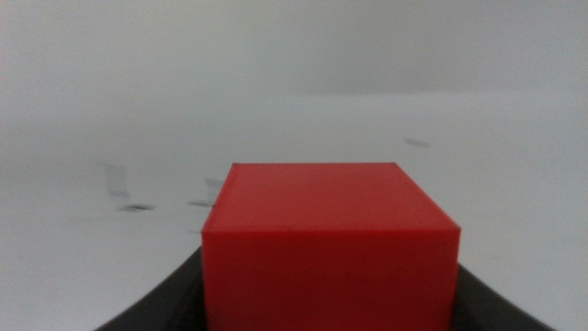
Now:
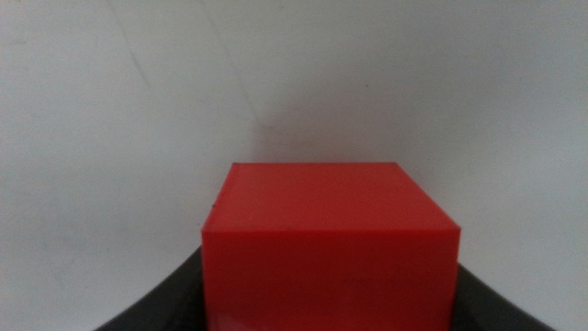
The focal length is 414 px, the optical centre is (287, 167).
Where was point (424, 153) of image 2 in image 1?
[217, 120]
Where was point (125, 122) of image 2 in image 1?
[23, 99]
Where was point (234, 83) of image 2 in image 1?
[90, 74]
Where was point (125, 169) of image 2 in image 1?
[23, 129]
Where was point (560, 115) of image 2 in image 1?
[307, 96]
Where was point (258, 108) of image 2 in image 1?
[105, 90]
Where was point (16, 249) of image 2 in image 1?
out of view
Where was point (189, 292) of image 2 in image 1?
on the gripper
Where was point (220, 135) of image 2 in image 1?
[82, 107]
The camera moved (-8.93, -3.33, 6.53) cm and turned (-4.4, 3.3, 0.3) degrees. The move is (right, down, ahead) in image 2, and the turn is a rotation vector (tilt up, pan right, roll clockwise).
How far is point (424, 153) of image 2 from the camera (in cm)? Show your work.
Same point in image 1: (217, 120)
Lens distortion: small
With the camera's turn undone = (217, 120) rotated by (4.4, -3.3, -0.3) degrees = (191, 87)
Shift in x = 191 - 424 = -233 px
Pixels from centre = 191 - 287 = -96 px
Depth = (focal length * move right - pixels from centre * move ahead) / shift = (414 * (-8.93) - (-96) * 6.53) / (-233) = (-3697.02 - (-626.88)) / (-233) = -3070.14 / (-233) = 13.2 cm
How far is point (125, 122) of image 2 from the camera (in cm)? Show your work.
Same point in image 1: (23, 99)
Lens distortion: small
With the camera's turn undone = (23, 99) rotated by (4.4, -3.3, -0.3) degrees = (-17, 64)
Shift in x = -17 - 125 = -142 px
Pixels from centre = -17 - 287 = -304 px
Depth = (focal length * move right - pixels from centre * move ahead) / shift = (414 * (-8.93) - (-304) * 6.53) / (-142) = (-3697.02 - (-1985.12)) / (-142) = -1711.9 / (-142) = 12.1 cm
